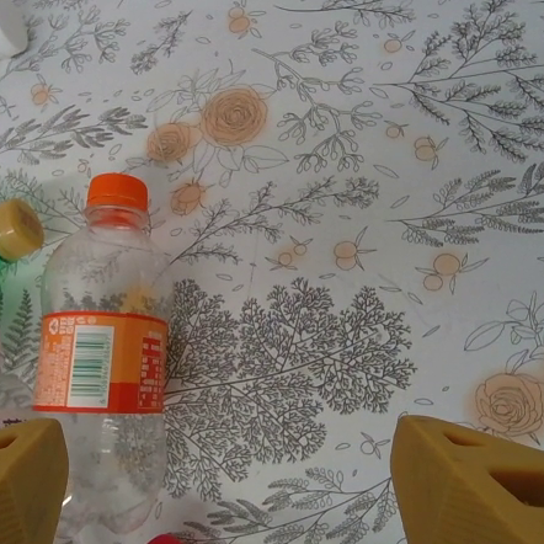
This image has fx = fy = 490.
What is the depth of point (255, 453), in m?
0.23
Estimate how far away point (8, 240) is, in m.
0.24
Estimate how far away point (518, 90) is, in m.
0.25
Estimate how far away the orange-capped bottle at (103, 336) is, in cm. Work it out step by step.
True size ~ 15.7 cm
Opposite edges: (96, 520), (110, 174)
Apparent size = sqrt((110 - 96)**2 + (520 - 174)**2) = 346 px
Distance = focal length * true size / apparent size = 490 * 15.7 / 346 = 22.2 cm
